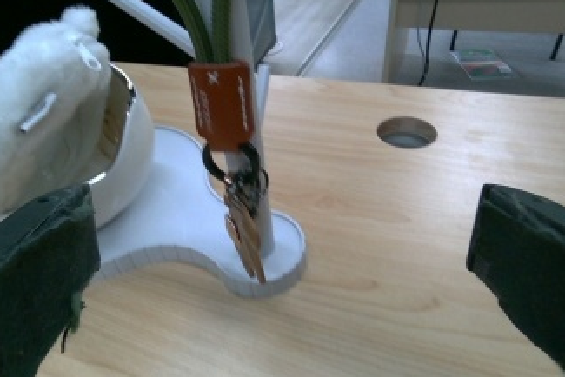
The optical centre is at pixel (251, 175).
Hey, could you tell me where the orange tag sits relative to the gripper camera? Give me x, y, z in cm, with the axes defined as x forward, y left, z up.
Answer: 13.2, 1.1, 3.3
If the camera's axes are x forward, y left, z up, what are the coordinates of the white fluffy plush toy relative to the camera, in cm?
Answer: 17.7, 10.7, 1.5
